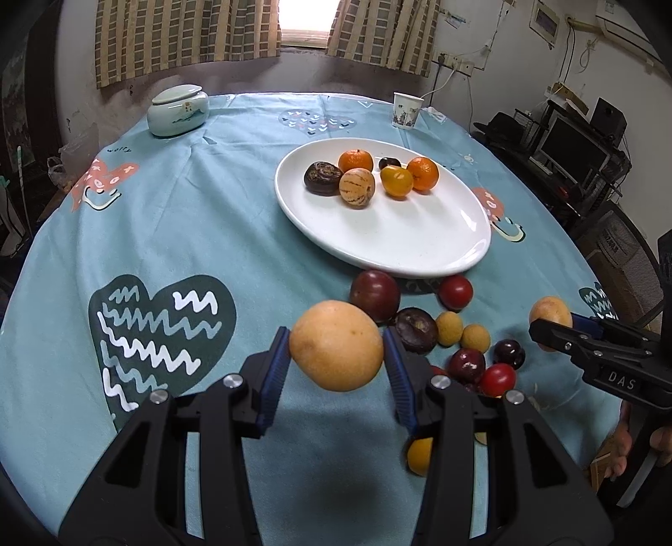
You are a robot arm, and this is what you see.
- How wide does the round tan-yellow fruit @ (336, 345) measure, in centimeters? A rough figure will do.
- approximately 4 cm
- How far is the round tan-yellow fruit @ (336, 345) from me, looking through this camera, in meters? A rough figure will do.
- approximately 0.10 m
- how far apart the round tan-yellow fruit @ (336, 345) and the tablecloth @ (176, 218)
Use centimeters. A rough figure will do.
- approximately 24 cm
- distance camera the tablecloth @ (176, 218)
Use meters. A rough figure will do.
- approximately 0.24 m
